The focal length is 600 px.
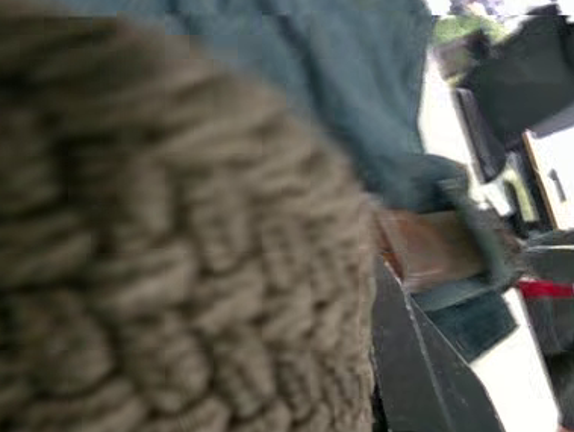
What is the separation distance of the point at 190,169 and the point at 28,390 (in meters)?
0.023

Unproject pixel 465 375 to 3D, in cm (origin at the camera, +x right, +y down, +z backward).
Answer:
(2.1, 1.9, -7.2)

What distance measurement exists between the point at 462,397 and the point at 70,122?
52mm

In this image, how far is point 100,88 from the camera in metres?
0.044

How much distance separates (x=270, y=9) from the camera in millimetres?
270

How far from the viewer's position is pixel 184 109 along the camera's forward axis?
0.046m

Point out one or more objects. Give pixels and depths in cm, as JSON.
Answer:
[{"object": "woven strap", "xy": [81, 276], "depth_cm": 4.6}]

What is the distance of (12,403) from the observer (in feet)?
0.159

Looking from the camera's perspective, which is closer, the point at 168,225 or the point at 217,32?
the point at 168,225

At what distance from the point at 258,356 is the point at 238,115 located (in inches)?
0.84

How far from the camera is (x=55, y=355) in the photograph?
4.7cm

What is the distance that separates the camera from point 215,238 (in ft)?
0.162

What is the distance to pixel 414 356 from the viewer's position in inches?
2.75

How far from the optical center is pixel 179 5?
22.3cm

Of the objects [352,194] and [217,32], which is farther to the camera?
[217,32]

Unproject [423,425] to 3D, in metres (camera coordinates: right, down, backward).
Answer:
(0.014, 0.022, -0.062)
